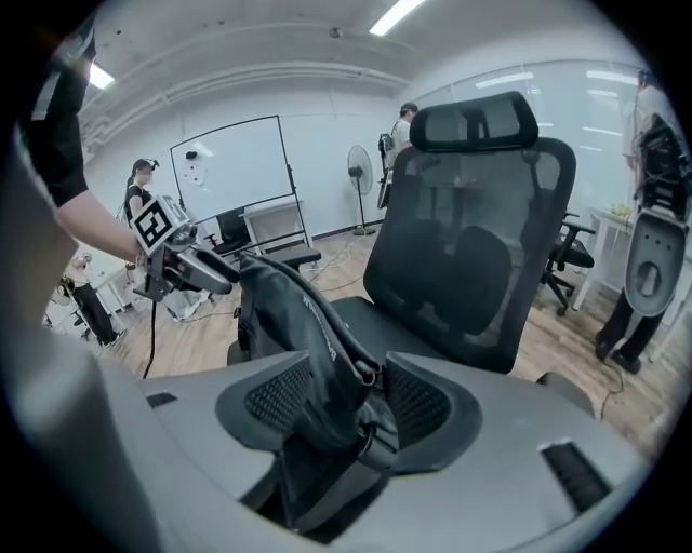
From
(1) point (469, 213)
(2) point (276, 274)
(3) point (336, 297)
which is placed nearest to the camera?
(2) point (276, 274)

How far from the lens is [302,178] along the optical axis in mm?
2476

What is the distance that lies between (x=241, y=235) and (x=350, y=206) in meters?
1.990

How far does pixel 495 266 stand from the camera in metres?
0.271

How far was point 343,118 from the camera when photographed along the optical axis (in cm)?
230.8

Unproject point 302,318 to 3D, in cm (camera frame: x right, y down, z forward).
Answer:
(-5.1, 5.6, 17.9)

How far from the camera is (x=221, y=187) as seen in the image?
135.9cm

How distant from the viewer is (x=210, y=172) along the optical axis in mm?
1251

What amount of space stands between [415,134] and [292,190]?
1.600 m

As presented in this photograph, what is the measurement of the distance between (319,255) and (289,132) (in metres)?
2.878

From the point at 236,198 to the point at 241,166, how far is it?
1.119ft

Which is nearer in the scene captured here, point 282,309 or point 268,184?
point 282,309

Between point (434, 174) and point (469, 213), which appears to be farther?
point (434, 174)

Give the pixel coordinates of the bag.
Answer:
(307, 347)

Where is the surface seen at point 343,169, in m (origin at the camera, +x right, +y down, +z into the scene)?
(-0.052, -1.827, 2.669)

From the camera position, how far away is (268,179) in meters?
1.538

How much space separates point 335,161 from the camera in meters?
2.572

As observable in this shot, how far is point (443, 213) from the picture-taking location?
1.232 ft
